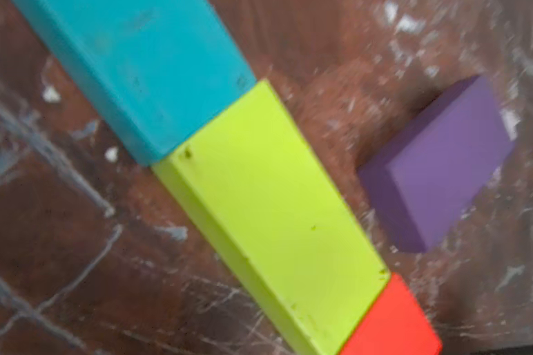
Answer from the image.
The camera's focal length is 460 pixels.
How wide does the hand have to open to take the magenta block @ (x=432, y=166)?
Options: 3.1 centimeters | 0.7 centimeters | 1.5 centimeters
3.1 centimeters
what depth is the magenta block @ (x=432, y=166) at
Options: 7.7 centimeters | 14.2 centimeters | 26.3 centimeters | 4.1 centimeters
14.2 centimeters
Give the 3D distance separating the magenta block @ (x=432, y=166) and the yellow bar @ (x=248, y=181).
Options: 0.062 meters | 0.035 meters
0.062 meters
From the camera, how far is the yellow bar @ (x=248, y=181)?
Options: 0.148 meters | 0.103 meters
0.103 meters
